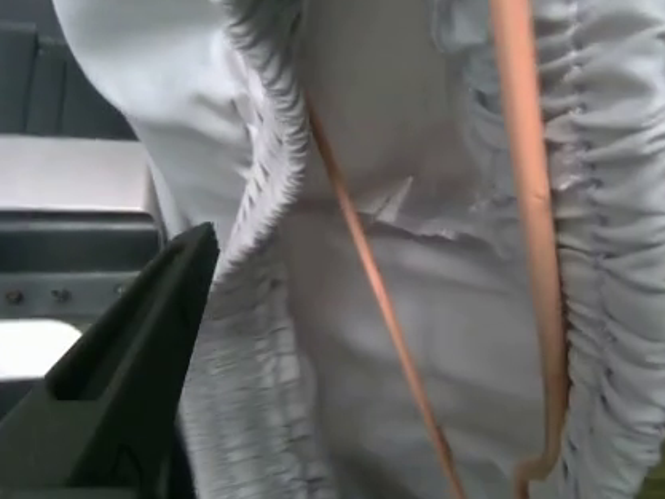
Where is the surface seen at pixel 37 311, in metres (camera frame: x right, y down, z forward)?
(-0.180, 0.038, 0.331)

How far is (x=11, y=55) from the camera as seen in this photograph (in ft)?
1.19

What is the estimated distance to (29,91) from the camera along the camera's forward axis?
358mm

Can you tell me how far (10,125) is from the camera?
34.6 centimetres

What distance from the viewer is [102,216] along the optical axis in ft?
1.10

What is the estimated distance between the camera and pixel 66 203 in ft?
1.08

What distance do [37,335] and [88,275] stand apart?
1.89 inches

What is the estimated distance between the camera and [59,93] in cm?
36.1

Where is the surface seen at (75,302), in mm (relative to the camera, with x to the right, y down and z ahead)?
(-160, 33, 337)

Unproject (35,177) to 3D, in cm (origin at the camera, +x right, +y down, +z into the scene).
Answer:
(-18.0, -4.4, 33.1)

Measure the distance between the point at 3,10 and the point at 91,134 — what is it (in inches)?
4.30

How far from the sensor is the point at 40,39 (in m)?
0.37

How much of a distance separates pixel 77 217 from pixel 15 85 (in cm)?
10.4

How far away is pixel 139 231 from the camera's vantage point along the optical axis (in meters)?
0.34

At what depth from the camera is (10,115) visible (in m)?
0.35
